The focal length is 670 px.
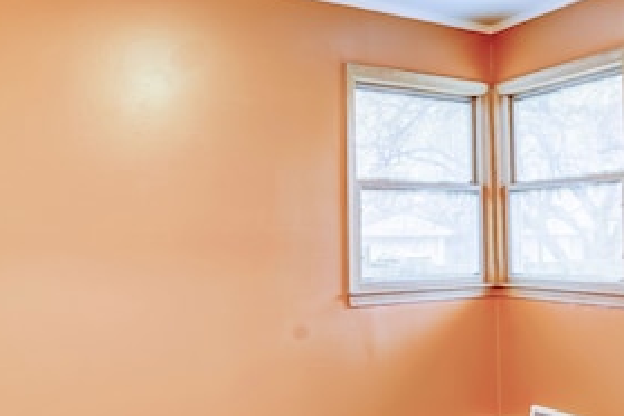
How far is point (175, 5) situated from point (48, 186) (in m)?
1.04

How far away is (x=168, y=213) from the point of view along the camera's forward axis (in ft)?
10.6

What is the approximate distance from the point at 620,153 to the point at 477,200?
0.97 meters

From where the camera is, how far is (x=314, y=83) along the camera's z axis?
3.63m

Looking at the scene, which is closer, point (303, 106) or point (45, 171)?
point (45, 171)

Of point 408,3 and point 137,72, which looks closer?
point 137,72

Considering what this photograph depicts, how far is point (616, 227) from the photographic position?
335 centimetres

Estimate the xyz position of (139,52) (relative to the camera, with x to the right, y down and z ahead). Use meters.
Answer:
(-0.77, -0.70, 3.24)

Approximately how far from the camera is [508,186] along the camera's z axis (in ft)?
13.3

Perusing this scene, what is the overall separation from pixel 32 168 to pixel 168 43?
0.85 meters

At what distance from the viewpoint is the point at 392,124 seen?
3.89 metres

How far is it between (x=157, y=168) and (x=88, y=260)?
52 centimetres

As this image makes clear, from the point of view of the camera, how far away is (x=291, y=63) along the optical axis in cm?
359

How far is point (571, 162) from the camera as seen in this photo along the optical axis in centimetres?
365

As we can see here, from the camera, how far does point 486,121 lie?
13.6ft

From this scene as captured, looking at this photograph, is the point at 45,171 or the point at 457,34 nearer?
the point at 45,171

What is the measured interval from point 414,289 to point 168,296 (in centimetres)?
139

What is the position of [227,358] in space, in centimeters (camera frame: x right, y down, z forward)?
(-41, 75, 333)

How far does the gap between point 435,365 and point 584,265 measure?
104cm

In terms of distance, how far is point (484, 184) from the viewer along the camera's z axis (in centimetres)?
410

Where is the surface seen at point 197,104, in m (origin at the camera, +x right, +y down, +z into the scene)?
(-0.53, -0.49, 3.34)
